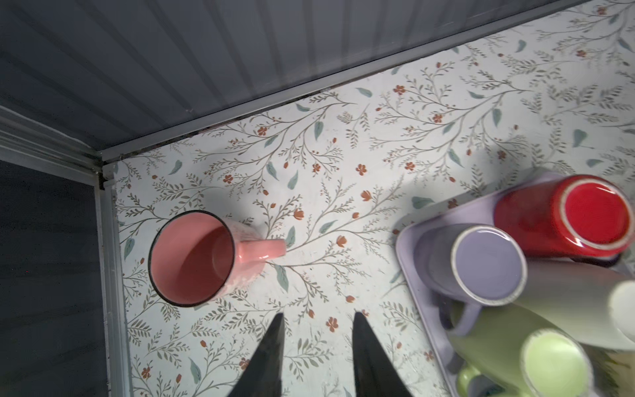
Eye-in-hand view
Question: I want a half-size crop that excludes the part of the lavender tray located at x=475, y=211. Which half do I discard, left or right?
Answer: Right

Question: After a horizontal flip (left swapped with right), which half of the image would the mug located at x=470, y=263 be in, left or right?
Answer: Left

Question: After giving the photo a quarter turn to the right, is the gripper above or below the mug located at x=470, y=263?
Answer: Above

